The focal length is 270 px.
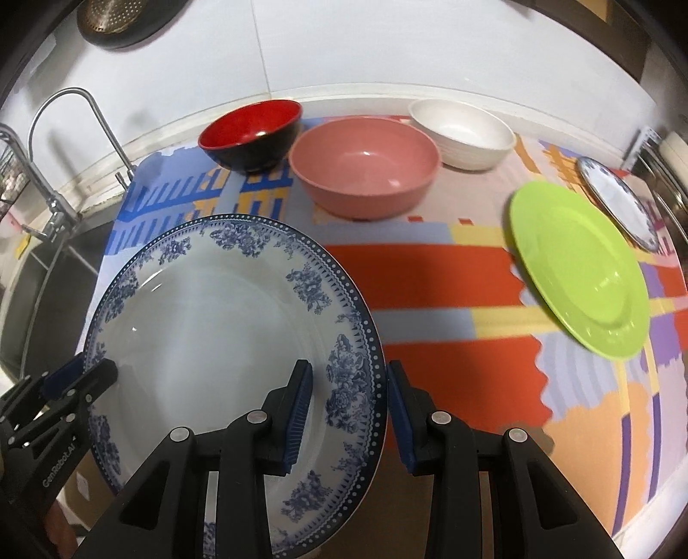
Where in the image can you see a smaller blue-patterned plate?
[619, 200]

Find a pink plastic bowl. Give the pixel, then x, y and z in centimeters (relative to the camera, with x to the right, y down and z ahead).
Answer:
(366, 166), at (1.7, -12.3, 22.9)

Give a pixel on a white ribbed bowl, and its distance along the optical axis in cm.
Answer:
(462, 133), 26.6 cm

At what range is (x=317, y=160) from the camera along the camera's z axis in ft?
0.715

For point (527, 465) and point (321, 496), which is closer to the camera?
point (527, 465)

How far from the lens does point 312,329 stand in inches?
4.87

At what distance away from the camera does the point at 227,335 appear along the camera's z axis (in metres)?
0.136

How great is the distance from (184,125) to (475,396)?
48.5cm

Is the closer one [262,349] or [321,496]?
[321,496]

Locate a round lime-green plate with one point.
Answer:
(578, 269)

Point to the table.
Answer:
[439, 275]

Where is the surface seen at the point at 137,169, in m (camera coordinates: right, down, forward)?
(-0.303, -0.182, 0.257)

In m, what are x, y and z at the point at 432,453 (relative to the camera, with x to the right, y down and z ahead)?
(0.025, 0.047, 0.066)

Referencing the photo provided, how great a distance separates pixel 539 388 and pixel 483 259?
0.365 feet

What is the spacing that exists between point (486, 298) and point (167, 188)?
15.13 inches

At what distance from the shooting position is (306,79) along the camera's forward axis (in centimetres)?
25.9

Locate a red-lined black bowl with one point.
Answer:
(252, 133)

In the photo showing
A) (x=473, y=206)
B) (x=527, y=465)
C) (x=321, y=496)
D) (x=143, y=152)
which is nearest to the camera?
(x=527, y=465)

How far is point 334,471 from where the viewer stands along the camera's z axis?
9.4 centimetres

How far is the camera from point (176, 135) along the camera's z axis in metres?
0.289

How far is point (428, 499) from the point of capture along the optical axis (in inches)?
4.68

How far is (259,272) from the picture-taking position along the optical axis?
0.140m

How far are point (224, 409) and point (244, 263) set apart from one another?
82 mm
